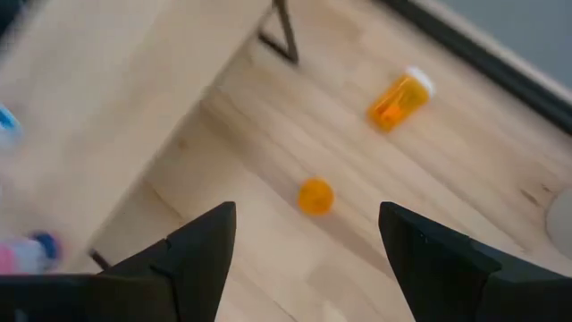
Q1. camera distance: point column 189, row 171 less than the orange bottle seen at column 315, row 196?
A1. No.

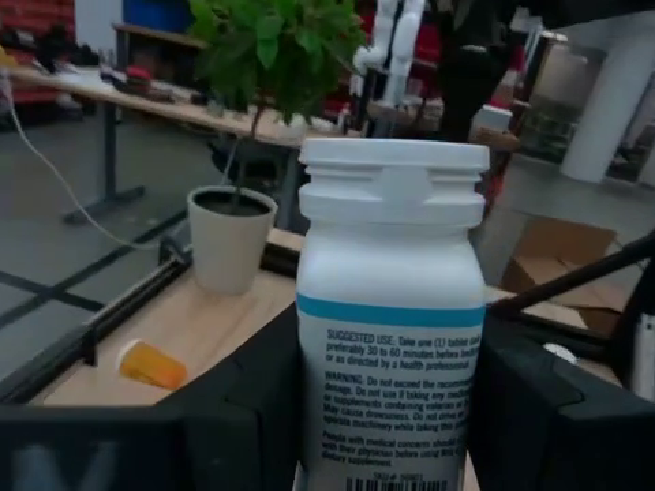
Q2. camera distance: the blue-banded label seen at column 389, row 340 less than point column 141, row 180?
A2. Yes.

